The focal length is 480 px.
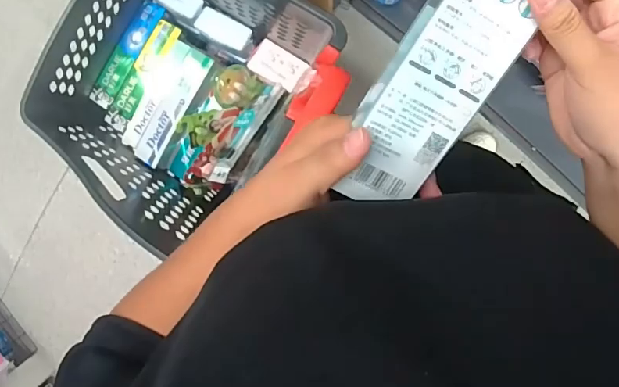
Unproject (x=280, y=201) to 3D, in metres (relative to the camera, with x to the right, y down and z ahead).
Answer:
(-0.016, 0.004, 0.267)

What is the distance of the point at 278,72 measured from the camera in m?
0.880

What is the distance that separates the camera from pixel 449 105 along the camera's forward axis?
239mm

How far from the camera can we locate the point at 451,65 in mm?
226

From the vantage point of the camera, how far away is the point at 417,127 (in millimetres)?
248

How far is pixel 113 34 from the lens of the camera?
856 mm

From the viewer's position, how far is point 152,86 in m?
0.894

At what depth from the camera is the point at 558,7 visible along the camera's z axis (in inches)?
7.45

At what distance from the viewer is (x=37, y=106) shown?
2.456 feet

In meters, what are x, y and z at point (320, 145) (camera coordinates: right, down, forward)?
(0.006, -0.026, 0.258)

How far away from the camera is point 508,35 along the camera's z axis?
214 mm
